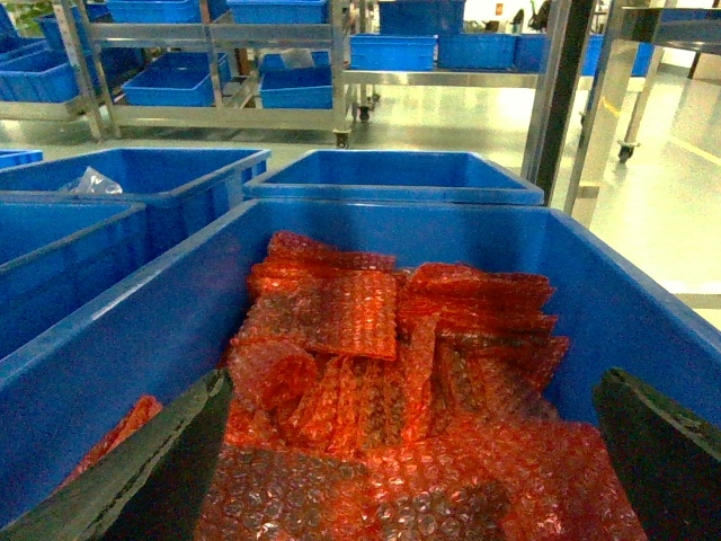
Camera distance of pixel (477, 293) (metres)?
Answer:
About 0.43 metres.
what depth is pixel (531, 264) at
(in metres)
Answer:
About 0.51 metres.
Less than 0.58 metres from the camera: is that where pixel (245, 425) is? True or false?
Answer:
True.
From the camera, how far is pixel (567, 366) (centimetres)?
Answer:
About 40 centimetres.
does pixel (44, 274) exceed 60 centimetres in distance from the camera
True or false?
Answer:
False.
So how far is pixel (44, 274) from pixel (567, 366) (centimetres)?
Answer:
About 45 centimetres.
